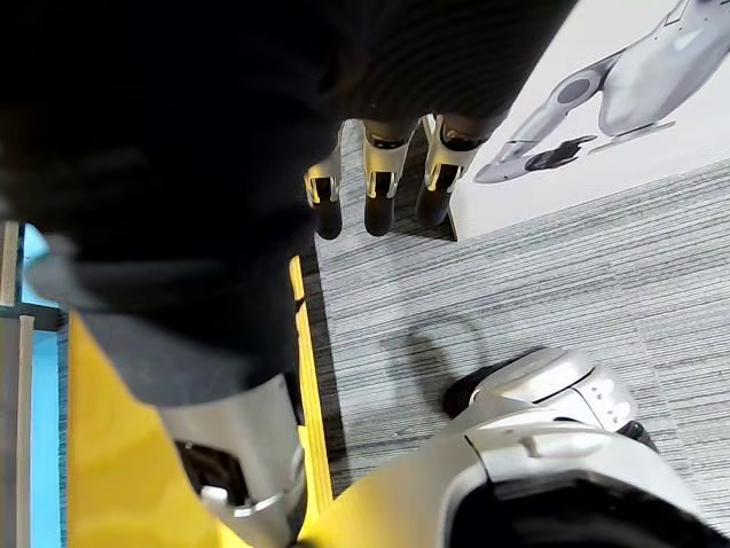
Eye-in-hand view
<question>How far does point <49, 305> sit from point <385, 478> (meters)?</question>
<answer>Around 1.019 metres.</answer>
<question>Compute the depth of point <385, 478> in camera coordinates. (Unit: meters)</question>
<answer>Around 0.105 metres.</answer>
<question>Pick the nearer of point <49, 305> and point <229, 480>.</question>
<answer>Point <229, 480>.</answer>
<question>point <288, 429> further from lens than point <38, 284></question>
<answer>Yep.</answer>
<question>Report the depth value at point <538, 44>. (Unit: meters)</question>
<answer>Around 0.062 metres.</answer>
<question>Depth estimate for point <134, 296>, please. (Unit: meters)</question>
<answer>Around 0.049 metres.</answer>
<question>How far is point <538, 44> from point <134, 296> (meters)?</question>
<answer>Around 0.079 metres.</answer>
